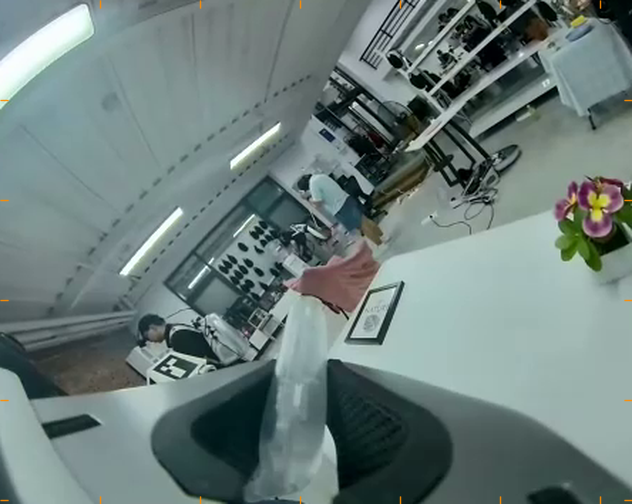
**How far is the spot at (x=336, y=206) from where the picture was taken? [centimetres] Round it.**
roughly 278 cm

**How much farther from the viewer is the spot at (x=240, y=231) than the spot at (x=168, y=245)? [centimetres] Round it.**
roughly 85 cm

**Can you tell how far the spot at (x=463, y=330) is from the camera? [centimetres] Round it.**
roughly 35 cm

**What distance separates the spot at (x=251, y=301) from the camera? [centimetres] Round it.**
roughly 468 cm

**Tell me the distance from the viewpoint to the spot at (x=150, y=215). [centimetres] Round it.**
roughly 271 cm

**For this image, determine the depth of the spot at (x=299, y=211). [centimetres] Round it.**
roughly 534 cm

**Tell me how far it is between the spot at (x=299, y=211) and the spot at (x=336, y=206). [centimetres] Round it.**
roughly 269 cm

